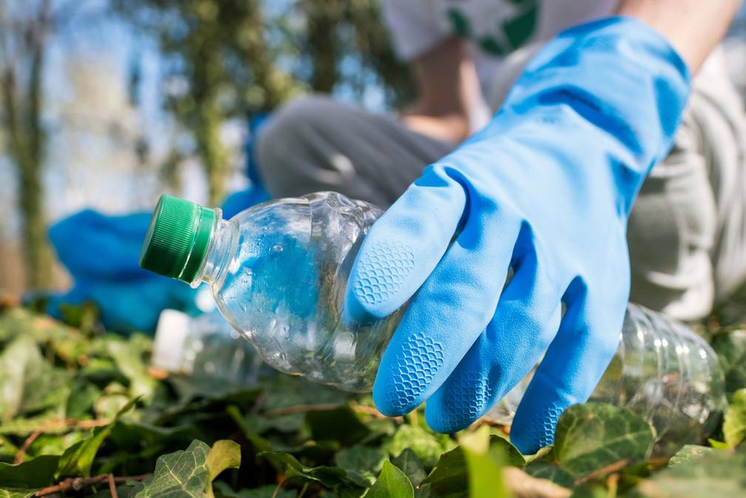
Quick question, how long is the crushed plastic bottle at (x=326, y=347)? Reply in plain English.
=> around 22.2 centimetres
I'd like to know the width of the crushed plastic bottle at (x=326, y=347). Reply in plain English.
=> Looks like 6.6 centimetres.
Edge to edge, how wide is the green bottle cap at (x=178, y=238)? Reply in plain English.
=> Maybe 2.5 centimetres.
